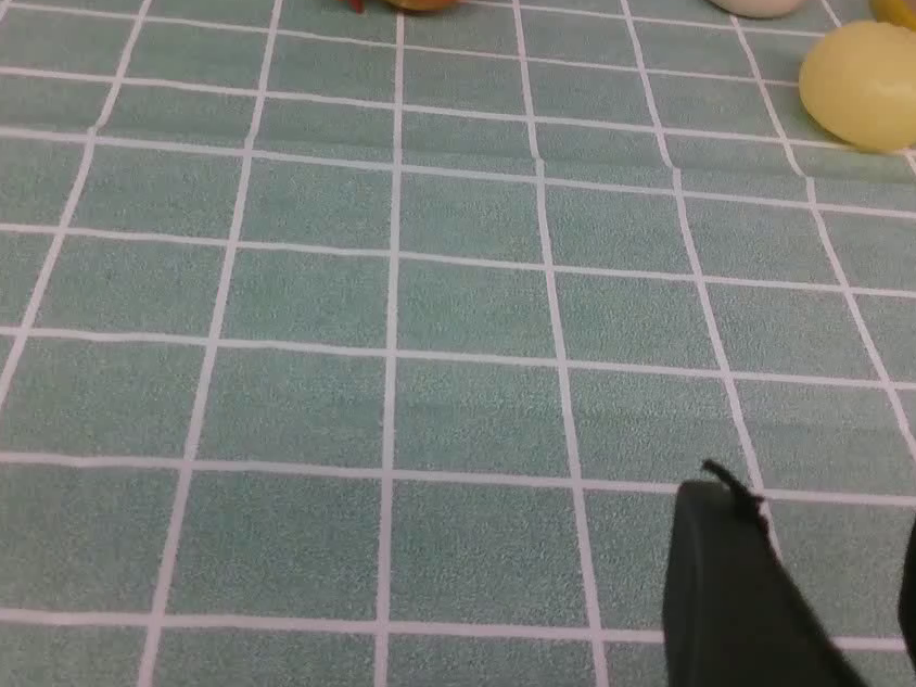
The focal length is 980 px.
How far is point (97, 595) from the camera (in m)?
0.21
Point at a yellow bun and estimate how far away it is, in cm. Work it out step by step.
Location: (876, 85)
Opposite edges: (849, 145), (904, 27)
Apparent span = sqrt((904 - 849)^2 + (145 - 27)^2) = 130 px
True span ≈ 4.6 cm
Distance = focal length * true span / apparent span = 980 * 4.6 / 130 = 34.7 cm
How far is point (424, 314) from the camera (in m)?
0.28
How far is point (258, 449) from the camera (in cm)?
23.8
